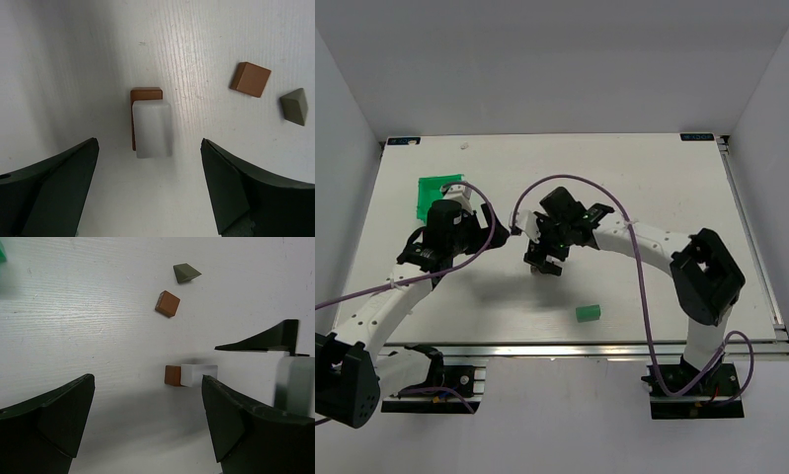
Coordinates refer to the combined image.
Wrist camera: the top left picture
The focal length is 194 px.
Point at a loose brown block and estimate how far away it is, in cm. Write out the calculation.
Location: (250, 79)
Edge pixels: (234, 73), (265, 85)
Size in the image = √((265 - 234)² + (85 - 73)²) = 33 px
True size ≈ 3.3 cm
Depth = focal length × true size / size in the image = 194 × 3.3 / 33 = 19.4 cm
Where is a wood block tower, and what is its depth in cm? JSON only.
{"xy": [150, 125], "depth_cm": 15.4}
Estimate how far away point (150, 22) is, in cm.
18.9
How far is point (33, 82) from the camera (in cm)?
19.6
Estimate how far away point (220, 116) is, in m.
0.217
